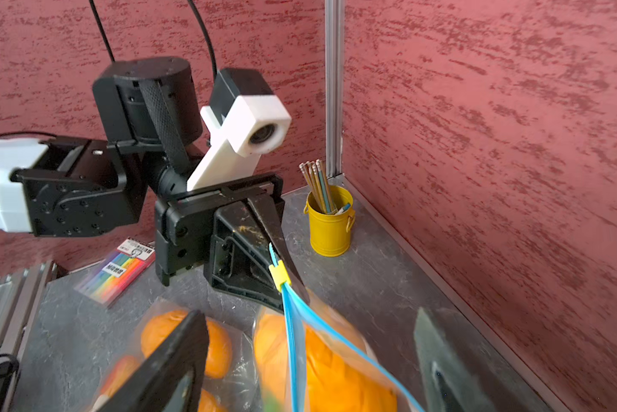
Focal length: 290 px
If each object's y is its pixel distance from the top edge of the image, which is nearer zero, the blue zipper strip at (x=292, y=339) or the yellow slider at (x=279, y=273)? the yellow slider
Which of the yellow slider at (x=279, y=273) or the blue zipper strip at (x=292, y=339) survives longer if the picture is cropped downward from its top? the blue zipper strip
